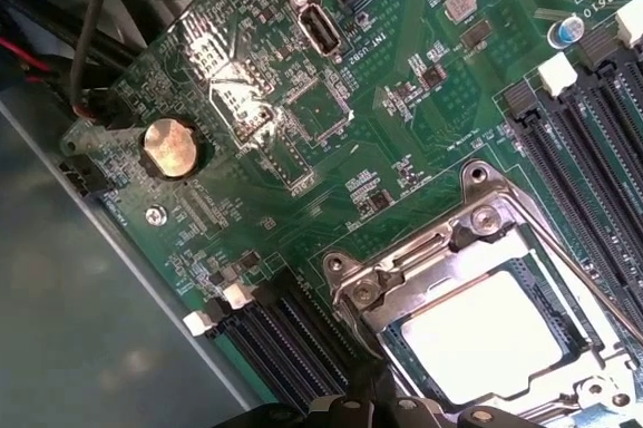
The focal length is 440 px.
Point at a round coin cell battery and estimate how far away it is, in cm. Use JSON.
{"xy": [171, 146], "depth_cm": 14.8}
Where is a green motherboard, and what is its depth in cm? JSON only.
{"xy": [400, 120], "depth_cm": 13.6}
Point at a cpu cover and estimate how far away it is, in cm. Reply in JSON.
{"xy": [421, 271], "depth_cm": 14.3}
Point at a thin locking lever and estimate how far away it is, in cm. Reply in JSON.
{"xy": [609, 304], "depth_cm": 11.9}
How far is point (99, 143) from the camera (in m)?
0.159
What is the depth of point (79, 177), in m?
0.154
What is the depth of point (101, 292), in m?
0.150
